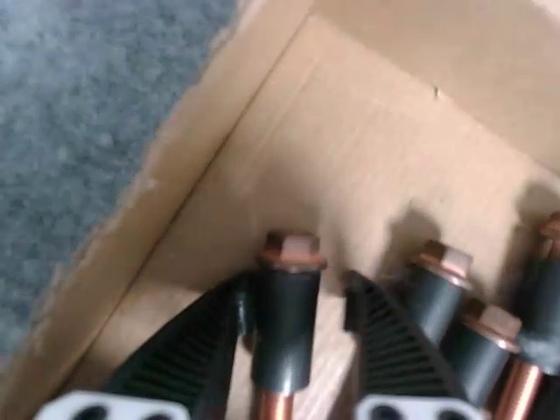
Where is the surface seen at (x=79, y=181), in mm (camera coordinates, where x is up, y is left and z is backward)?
(9, 67, -125)

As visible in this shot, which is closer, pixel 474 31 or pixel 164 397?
pixel 164 397

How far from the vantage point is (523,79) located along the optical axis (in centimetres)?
10.9

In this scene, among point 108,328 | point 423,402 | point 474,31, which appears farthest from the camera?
point 108,328

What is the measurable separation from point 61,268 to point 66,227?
0.013m

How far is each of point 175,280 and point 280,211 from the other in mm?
41

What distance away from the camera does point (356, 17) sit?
0.402ft

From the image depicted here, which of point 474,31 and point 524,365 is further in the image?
point 524,365

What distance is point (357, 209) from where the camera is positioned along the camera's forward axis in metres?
0.134

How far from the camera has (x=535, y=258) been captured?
0.134 metres

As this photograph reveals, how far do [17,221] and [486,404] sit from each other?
16.4cm

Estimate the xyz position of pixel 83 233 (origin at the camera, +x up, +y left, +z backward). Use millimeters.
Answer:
(-7, 65, -125)

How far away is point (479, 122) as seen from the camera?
13.8cm

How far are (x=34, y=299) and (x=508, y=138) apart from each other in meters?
0.165

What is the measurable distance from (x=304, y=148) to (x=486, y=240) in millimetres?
72

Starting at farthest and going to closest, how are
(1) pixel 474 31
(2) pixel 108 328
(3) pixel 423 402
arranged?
(2) pixel 108 328
(1) pixel 474 31
(3) pixel 423 402

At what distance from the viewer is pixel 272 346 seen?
10.7 centimetres

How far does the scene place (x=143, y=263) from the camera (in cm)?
12.5

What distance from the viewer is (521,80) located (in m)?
0.110

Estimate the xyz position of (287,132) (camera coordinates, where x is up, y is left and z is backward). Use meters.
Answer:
(0.026, 0.001, -0.131)

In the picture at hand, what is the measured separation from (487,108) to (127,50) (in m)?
0.118

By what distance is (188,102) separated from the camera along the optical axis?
81mm

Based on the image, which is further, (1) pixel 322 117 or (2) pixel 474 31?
(1) pixel 322 117
